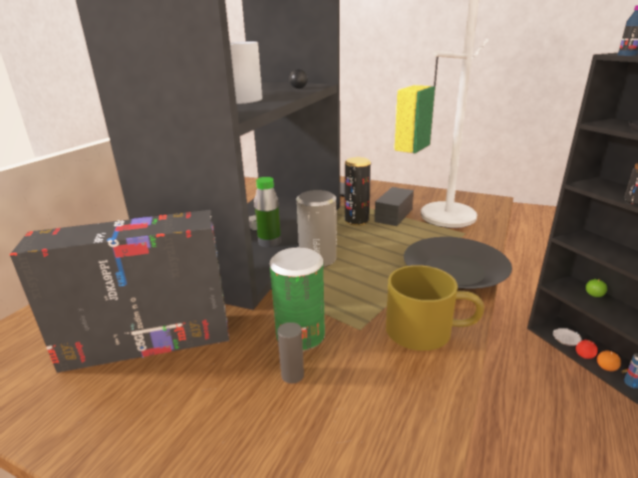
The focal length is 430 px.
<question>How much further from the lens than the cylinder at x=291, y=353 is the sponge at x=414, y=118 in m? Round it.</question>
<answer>0.18 m</answer>
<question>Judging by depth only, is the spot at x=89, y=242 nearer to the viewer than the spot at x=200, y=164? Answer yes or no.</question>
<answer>yes</answer>
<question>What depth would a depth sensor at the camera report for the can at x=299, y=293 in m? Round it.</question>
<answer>0.51 m</answer>
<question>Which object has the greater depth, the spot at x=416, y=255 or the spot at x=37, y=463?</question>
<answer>the spot at x=416, y=255</answer>
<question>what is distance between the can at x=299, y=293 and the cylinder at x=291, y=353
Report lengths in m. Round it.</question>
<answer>0.07 m</answer>
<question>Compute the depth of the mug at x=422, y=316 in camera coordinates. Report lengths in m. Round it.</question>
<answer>0.53 m</answer>
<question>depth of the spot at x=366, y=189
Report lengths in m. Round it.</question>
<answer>0.86 m</answer>
